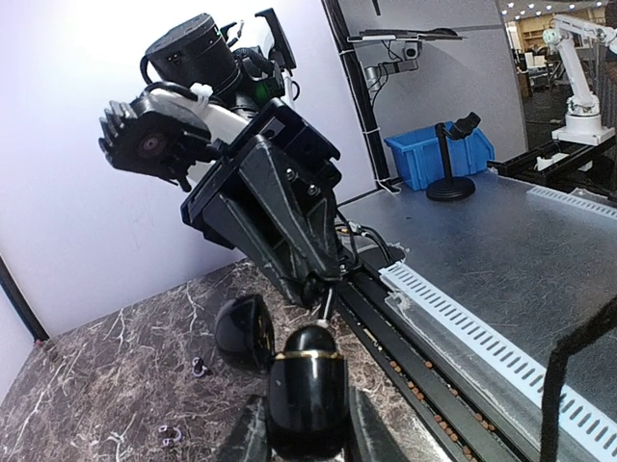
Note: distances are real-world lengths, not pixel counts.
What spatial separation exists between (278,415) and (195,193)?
0.163 m

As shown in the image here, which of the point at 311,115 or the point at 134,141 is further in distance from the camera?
the point at 311,115

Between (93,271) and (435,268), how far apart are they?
746 mm

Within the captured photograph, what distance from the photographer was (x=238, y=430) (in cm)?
7.1

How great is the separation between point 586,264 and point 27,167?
42.03 inches

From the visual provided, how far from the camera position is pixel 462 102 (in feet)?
3.383

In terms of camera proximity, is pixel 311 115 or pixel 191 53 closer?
pixel 191 53

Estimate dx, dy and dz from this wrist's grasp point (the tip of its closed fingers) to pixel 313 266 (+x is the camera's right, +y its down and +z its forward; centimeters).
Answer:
(0.4, -3.8, 6.2)

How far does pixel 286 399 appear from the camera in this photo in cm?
7.2

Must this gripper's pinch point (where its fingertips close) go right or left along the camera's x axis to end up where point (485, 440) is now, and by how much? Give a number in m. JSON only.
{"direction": "right", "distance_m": 0.153}

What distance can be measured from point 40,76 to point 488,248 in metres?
0.953

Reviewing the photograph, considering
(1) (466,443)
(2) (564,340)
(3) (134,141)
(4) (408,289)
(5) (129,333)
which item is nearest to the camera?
(3) (134,141)

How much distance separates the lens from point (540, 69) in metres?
3.951

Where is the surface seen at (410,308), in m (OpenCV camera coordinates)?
(0.140, 0.097, 0.399)

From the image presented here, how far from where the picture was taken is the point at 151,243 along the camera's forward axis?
71.9 cm

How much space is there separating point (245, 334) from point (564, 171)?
2.540 feet

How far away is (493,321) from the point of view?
0.322 meters

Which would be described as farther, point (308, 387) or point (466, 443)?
point (466, 443)

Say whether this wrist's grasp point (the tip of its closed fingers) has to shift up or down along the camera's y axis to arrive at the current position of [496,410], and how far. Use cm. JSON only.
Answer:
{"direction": "down", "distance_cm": 10.5}

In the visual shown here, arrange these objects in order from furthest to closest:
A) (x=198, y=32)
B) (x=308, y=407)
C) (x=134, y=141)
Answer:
(x=198, y=32), (x=134, y=141), (x=308, y=407)

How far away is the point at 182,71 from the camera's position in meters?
0.204

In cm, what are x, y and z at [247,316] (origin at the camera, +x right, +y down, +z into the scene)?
(-1.4, 2.2, 8.4)

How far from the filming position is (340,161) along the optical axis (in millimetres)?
789

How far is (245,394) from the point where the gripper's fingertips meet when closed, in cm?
29.9

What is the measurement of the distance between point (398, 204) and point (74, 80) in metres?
0.776

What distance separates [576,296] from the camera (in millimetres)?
292

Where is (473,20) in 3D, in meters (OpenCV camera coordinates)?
(0.657, -0.804, 0.955)
